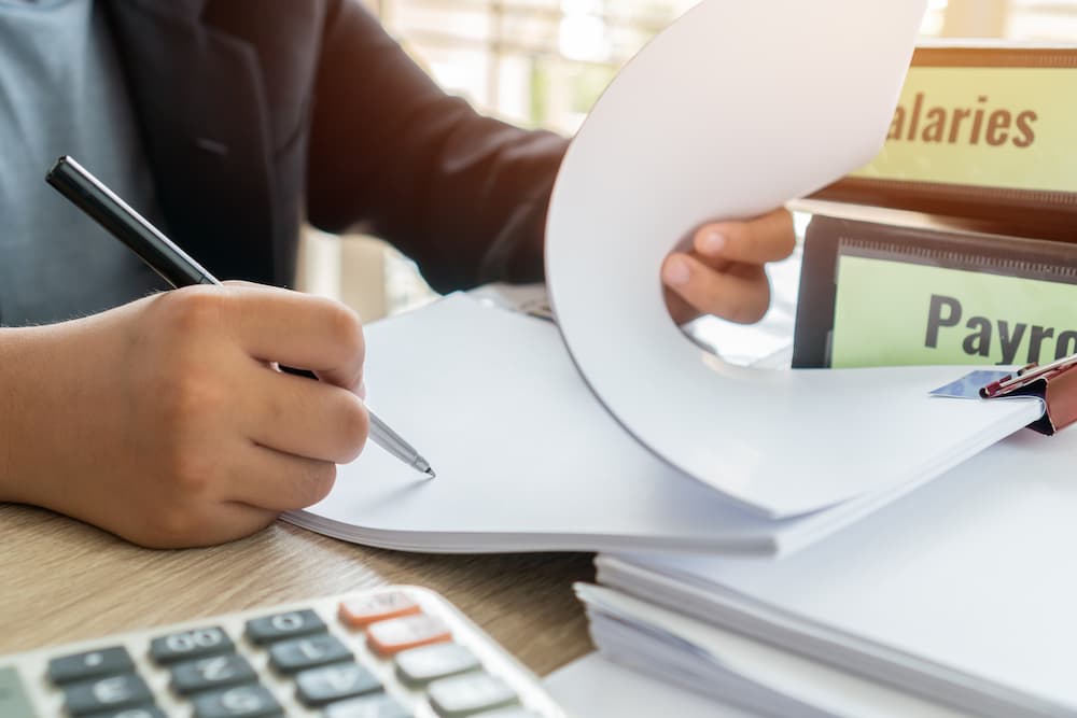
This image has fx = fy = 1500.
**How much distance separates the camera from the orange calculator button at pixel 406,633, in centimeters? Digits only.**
30.9

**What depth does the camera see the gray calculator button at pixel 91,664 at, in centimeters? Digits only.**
29.2

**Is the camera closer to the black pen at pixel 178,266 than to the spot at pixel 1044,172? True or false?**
True.

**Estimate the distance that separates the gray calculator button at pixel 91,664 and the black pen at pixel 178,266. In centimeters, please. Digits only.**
11.3

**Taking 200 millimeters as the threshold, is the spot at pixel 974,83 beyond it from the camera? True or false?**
True.

